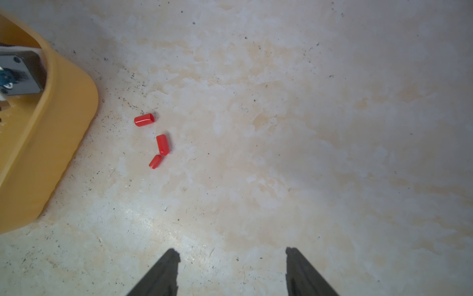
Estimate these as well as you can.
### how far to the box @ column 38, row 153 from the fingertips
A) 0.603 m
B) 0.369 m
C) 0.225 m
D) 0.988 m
C

